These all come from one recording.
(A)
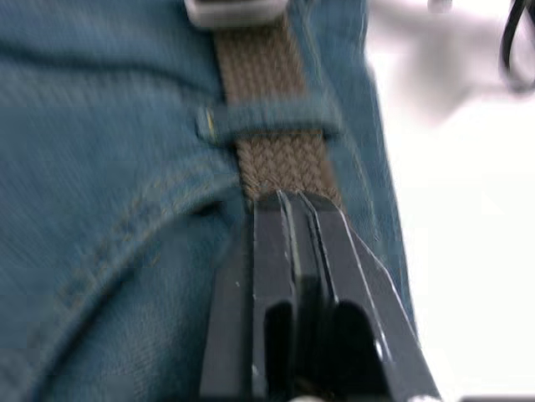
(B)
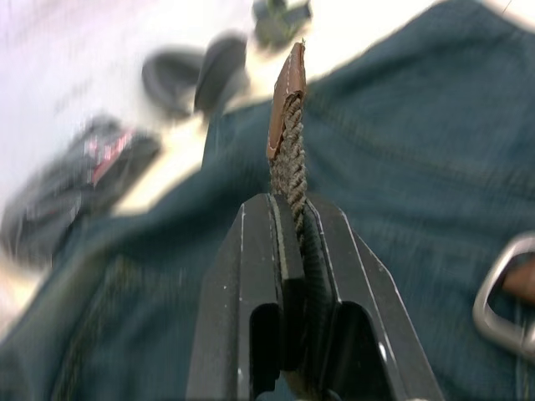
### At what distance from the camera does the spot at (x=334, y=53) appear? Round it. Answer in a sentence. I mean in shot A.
The image puts the spot at (x=334, y=53) at a depth of 13 centimeters.

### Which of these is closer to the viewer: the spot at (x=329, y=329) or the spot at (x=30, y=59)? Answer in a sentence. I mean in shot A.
Looking at the spot at (x=329, y=329) and the spot at (x=30, y=59), what sits nearer the lens is the spot at (x=329, y=329).

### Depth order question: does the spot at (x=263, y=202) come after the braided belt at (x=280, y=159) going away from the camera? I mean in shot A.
no

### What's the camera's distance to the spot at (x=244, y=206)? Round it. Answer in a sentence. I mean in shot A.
Seen from the camera, the spot at (x=244, y=206) lies at a depth of 10 centimeters.

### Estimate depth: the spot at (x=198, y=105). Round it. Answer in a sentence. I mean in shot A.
Seen from the camera, the spot at (x=198, y=105) lies at a depth of 10 centimeters.

